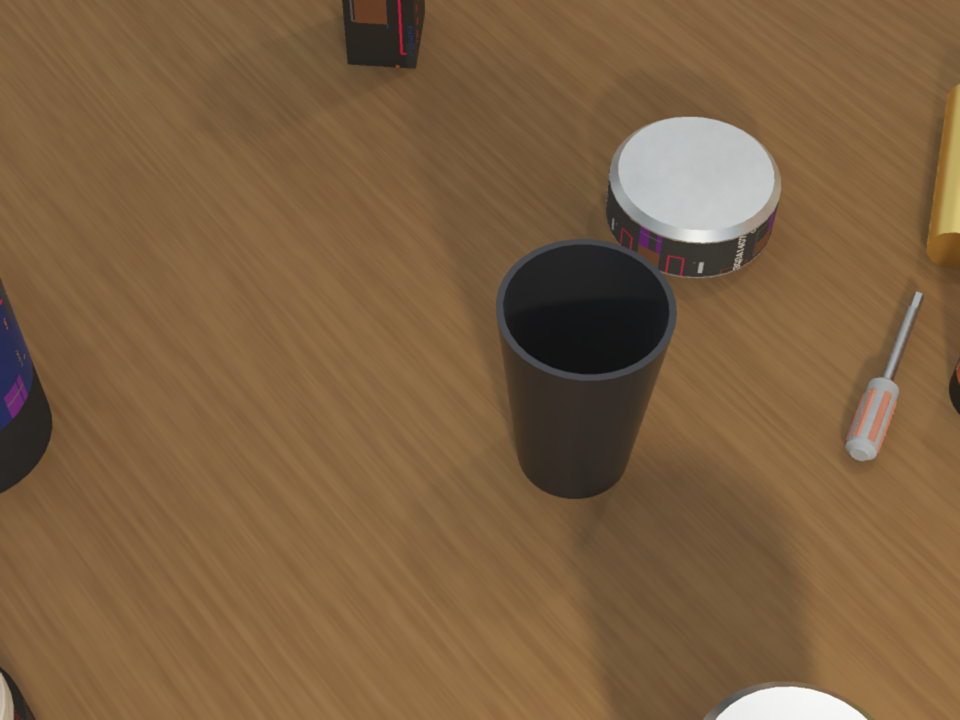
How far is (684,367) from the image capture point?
2.423 feet

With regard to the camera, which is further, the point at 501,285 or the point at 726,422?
the point at 726,422

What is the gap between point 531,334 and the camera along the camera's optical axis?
0.673m

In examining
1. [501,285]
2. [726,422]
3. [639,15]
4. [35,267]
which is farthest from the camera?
[639,15]

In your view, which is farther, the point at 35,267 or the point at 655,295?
the point at 35,267

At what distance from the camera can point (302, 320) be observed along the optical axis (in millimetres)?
755

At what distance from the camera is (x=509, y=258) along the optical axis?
2.555ft

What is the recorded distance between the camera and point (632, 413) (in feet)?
2.103

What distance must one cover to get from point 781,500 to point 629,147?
19.8cm

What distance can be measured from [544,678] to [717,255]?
0.231 meters

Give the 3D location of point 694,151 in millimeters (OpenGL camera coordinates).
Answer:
(107, 104, -775)

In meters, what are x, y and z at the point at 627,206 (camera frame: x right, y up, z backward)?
(0.072, 0.075, -0.756)

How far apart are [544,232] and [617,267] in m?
0.144

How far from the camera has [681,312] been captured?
75.8 cm

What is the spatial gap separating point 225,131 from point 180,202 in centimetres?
5.4

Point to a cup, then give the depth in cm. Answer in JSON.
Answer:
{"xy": [581, 332], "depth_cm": 68.4}

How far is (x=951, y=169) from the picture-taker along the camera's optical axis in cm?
78.3

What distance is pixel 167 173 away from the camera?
0.813 metres
